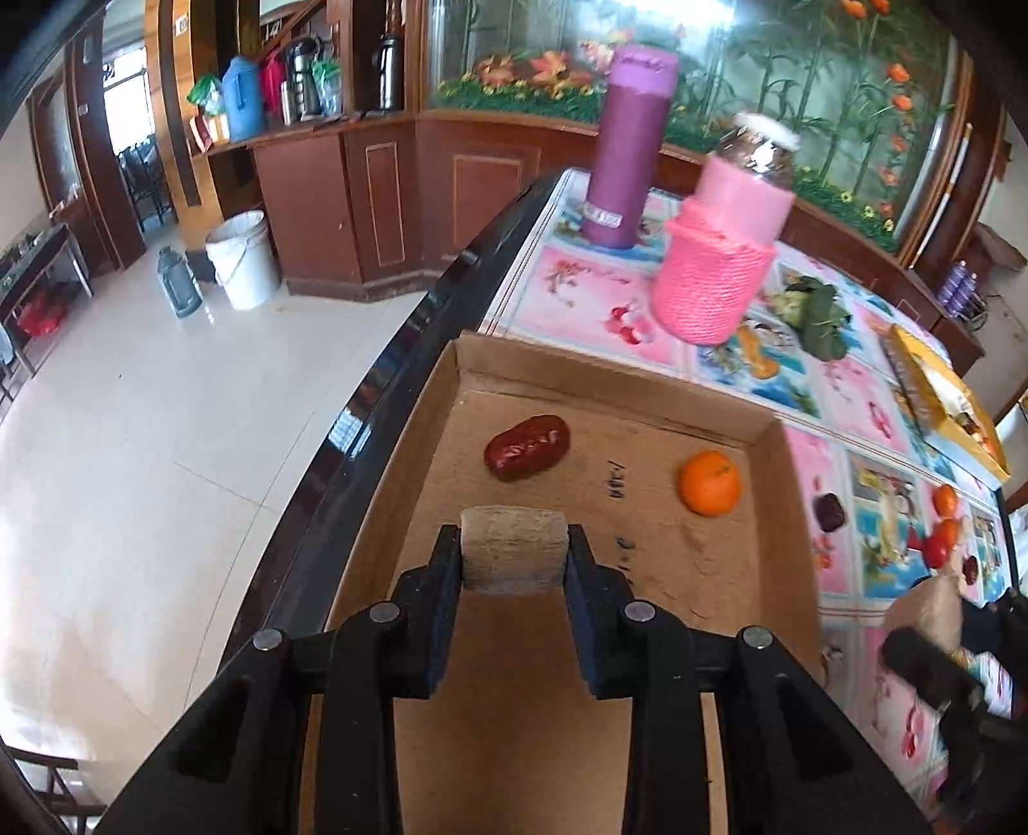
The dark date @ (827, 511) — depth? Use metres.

0.198 metres

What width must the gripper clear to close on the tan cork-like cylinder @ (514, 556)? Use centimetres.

3.1 centimetres

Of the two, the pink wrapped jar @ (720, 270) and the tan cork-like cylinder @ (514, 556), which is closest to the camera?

the tan cork-like cylinder

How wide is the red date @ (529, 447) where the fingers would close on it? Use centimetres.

2.7 centimetres

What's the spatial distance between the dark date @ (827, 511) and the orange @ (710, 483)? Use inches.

4.5 inches

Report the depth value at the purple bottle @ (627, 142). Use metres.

0.279 metres

